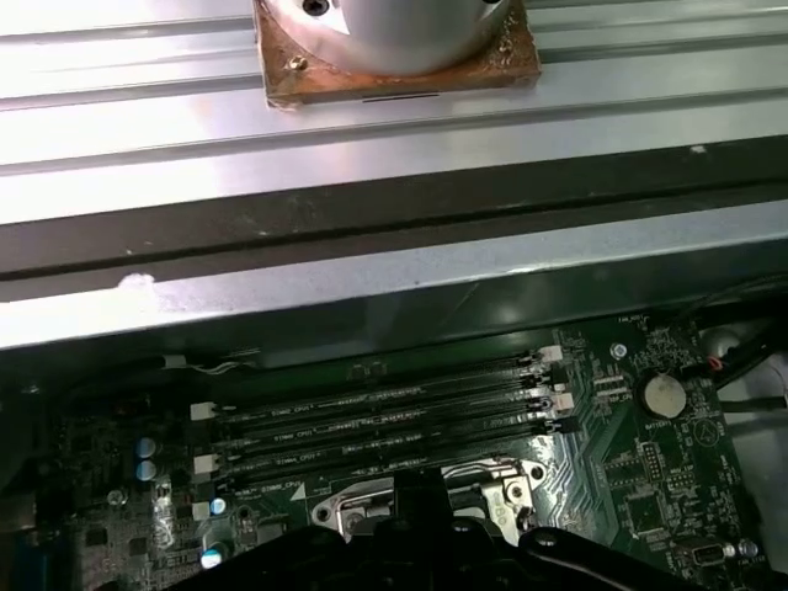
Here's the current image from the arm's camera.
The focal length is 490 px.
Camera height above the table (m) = 0.238
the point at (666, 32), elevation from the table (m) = 0.000
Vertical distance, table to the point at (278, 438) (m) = 0.019
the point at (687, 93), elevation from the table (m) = 0.000
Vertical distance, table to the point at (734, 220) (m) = 0.167
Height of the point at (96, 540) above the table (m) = 0.019
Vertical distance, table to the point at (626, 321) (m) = 0.018
